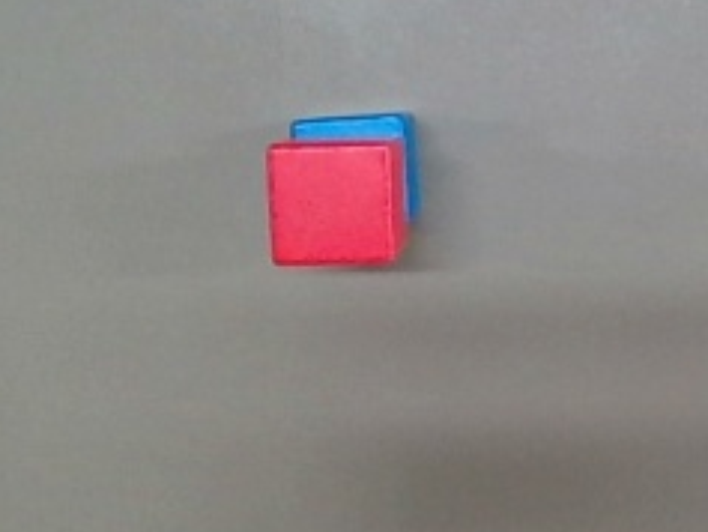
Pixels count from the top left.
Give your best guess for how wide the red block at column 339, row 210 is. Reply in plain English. For the red block at column 339, row 210, the width is 2.1 inches.
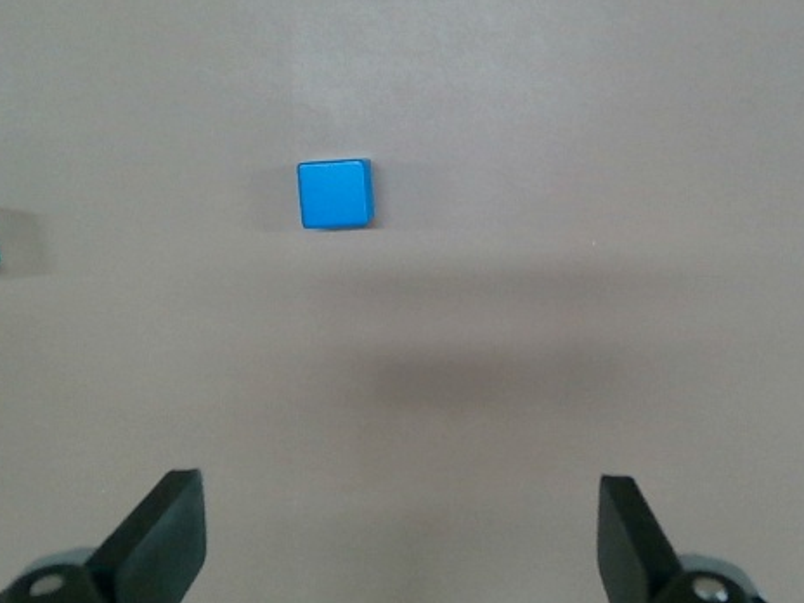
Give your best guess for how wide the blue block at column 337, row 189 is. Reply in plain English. For the blue block at column 337, row 189, the width is 2.2 inches.
